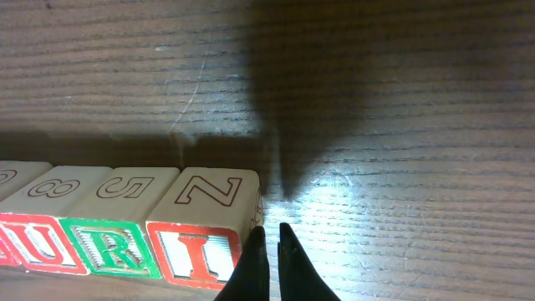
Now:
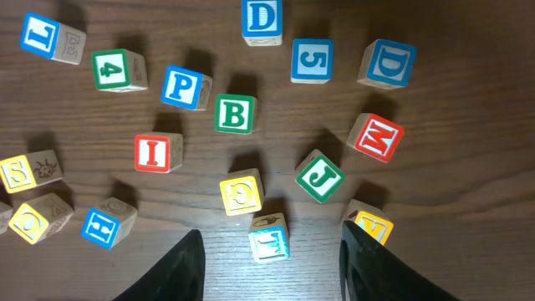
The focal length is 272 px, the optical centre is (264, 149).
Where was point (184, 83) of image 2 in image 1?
out of view
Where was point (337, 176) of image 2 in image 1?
out of view
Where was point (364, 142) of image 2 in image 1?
out of view
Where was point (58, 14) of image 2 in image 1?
out of view
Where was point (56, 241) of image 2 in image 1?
out of view
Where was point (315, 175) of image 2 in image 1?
out of view
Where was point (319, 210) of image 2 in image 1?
out of view
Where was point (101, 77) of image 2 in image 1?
out of view
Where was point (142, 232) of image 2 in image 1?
out of view
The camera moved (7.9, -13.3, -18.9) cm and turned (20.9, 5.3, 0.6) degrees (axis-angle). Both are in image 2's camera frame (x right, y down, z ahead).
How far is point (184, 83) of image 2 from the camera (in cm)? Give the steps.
Same point in image 1: out of view, so can't triangulate
Depth by eye ≈ 21.5 cm
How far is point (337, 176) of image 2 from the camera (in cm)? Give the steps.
Same point in image 1: out of view, so can't triangulate
Depth by eye ≈ 21.6 cm
